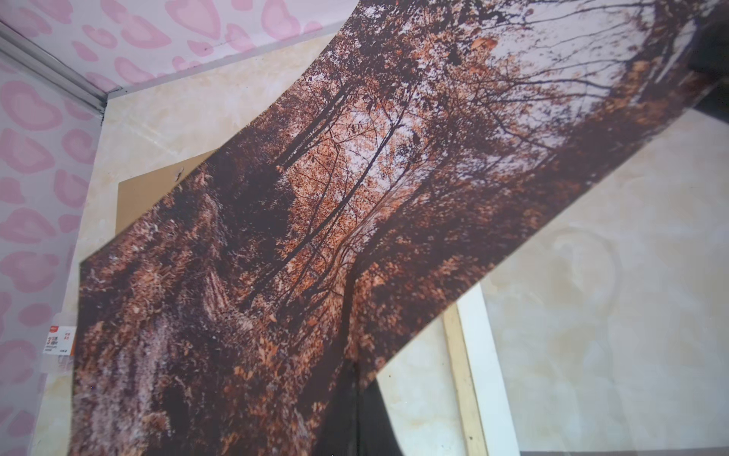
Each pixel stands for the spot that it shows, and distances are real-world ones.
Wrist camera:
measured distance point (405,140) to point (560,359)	237 mm
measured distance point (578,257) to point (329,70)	274 mm
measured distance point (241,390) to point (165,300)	81 mm
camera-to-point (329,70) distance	186 mm
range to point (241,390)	133 mm
